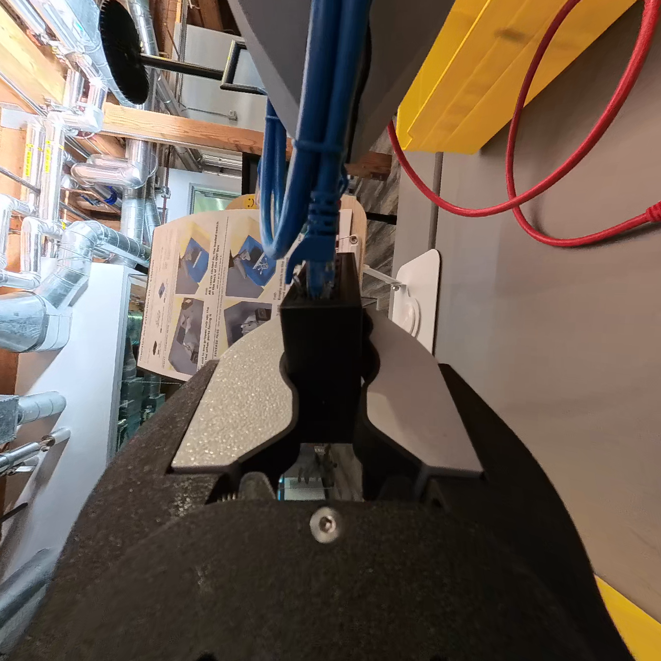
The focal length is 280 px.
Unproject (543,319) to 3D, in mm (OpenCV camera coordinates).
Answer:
(188, -9, 244)

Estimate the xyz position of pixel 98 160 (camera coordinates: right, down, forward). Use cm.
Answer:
(-232.5, -170.7, 278.1)

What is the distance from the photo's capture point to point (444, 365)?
9.4 cm

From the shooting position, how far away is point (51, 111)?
85.19 inches

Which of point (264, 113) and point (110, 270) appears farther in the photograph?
point (264, 113)

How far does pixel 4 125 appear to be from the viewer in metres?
2.348

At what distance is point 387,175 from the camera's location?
2.917 m

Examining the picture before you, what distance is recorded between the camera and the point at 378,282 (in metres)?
3.019

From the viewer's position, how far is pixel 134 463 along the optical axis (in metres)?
0.062

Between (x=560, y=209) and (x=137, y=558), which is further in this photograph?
(x=560, y=209)

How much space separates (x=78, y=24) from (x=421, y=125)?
10.856ft

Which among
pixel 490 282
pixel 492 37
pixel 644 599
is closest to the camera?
pixel 644 599

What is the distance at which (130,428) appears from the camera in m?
3.260

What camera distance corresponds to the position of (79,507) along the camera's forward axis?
2425mm

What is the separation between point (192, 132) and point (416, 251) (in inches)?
119.65

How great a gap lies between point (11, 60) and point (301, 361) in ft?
11.130

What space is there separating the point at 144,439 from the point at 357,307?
0.207 ft

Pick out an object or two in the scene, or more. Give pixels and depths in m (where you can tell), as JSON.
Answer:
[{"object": "white-based holder", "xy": [418, 293], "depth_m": 0.473}, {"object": "blue ethernet plug", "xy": [322, 257], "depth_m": 0.079}, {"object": "red cord", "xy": [541, 188]}, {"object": "black switch", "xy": [322, 357], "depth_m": 0.085}, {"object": "yellow bin", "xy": [482, 71], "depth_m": 0.240}, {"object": "printed instruction sheet", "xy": [200, 296], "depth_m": 0.456}]
